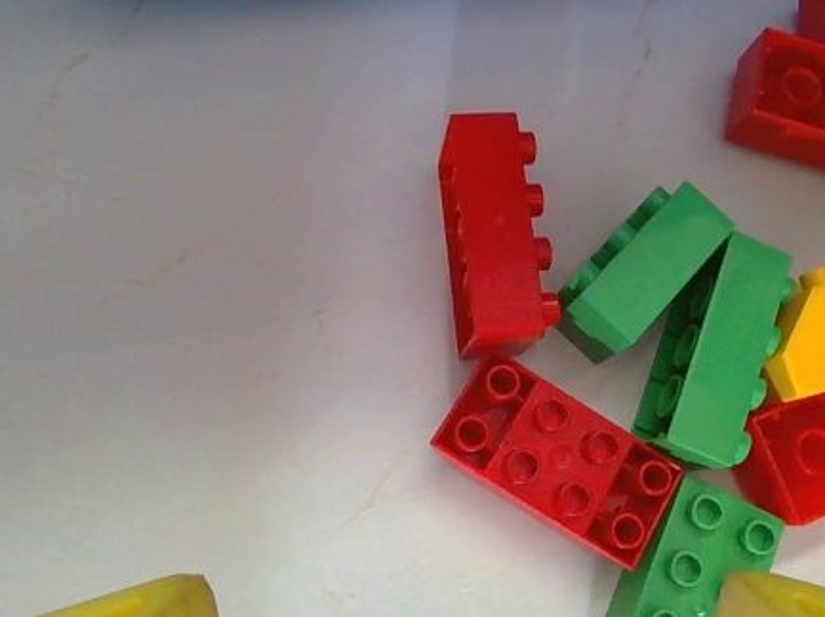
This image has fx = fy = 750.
Counting pixel columns from the left edge, does the small green brick at pixel 705,383 come after the middle column?

yes

If the camera pans left, does the small green brick at pixel 705,383 leave the frame later or earlier than whatever is at the centre right now?

earlier

